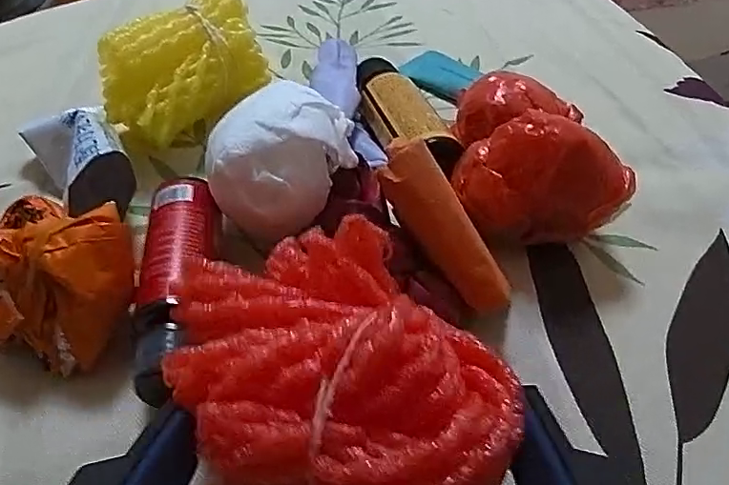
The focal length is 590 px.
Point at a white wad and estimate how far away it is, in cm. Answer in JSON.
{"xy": [276, 171], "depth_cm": 15.2}
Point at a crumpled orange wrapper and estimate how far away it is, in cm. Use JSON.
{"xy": [52, 281], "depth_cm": 13.8}
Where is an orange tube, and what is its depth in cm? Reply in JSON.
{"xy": [443, 224], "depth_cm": 15.2}
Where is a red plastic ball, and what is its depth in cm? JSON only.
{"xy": [538, 176], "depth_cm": 15.5}
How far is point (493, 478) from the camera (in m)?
0.097
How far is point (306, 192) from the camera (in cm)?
15.7
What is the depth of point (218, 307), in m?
0.115
